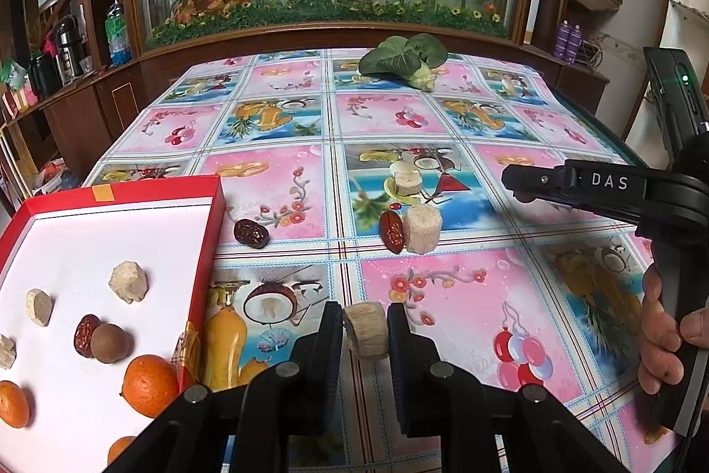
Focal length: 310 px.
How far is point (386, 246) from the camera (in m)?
0.211
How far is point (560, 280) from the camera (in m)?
0.197
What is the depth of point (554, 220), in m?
0.244
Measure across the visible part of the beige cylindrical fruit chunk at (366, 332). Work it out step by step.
Actual span ≈ 2.6 cm
Edge pixels: (362, 302), (371, 361)
Span in the image = √((371 - 362)² + (361 - 302)²) = 60 px
